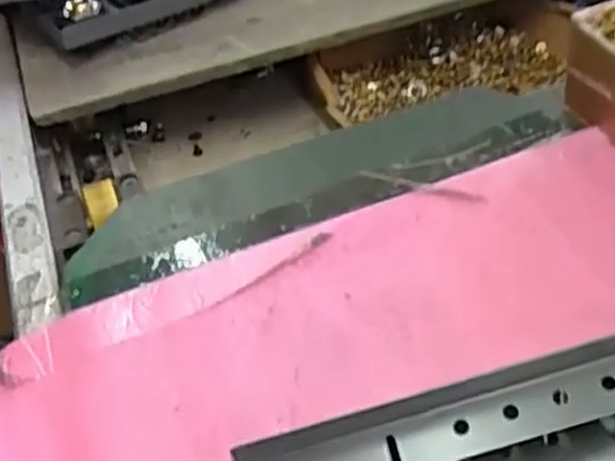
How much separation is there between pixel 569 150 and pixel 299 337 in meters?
0.170

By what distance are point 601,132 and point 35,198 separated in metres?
0.306

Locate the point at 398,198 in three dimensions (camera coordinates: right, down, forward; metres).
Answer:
(0.045, -0.016, 0.388)

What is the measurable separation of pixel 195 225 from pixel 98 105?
17.6 cm

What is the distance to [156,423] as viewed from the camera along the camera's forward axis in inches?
12.22

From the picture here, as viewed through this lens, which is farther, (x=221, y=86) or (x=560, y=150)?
(x=221, y=86)

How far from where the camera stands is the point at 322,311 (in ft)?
1.124

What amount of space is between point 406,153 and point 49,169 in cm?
24.8

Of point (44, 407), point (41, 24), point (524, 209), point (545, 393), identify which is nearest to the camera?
point (545, 393)

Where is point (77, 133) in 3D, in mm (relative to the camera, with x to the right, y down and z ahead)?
(-171, -73, 593)

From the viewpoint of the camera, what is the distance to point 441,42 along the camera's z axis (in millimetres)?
625

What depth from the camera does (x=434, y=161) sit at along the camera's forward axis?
1.358 feet

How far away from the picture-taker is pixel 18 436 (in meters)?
0.309

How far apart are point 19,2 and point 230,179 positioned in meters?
0.254

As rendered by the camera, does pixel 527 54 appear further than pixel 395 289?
Yes

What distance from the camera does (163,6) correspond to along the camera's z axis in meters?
0.572

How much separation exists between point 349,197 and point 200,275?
3.33 inches

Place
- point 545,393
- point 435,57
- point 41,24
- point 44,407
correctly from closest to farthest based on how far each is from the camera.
point 545,393 → point 44,407 → point 41,24 → point 435,57

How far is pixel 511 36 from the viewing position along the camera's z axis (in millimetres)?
615

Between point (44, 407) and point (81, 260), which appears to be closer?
point (44, 407)

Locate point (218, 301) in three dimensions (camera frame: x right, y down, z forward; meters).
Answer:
(-0.039, 0.031, 0.352)

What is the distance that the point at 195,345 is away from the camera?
0.339m

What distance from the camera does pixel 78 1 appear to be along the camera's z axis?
573mm
